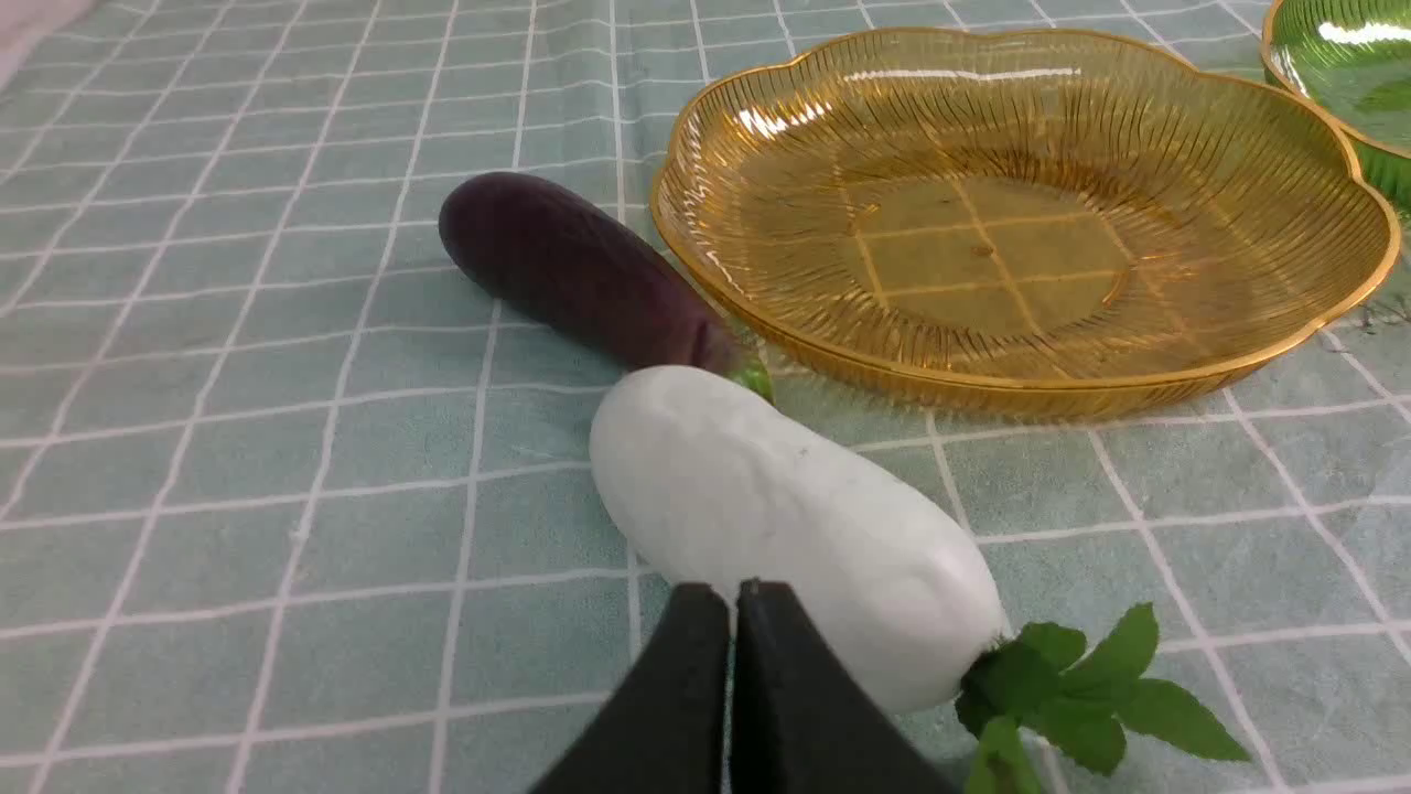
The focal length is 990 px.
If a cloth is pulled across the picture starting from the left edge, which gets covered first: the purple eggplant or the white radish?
The purple eggplant
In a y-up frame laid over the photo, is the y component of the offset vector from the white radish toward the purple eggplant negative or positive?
Positive
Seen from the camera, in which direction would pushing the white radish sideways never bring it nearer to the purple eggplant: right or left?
Right
